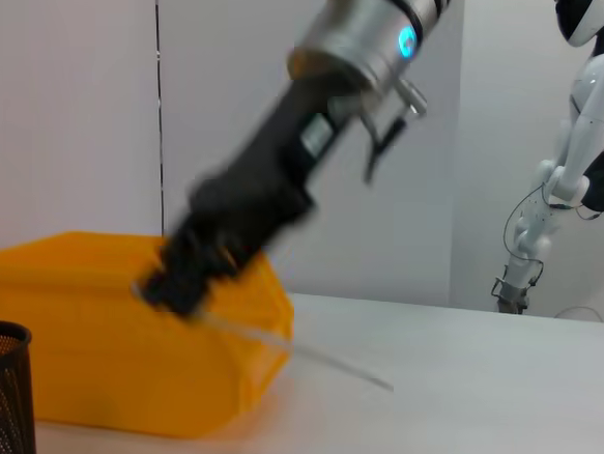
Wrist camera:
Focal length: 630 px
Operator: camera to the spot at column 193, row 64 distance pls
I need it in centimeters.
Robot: About 85.2 centimeters
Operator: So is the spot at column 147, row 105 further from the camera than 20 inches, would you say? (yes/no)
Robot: Yes
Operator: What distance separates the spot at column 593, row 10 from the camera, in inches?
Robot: About 72.0 inches
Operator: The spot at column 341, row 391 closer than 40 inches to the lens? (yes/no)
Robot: Yes
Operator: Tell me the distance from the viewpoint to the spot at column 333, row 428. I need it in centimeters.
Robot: About 46.2 centimeters
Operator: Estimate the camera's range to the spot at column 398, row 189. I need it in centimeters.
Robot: About 81.4 centimeters
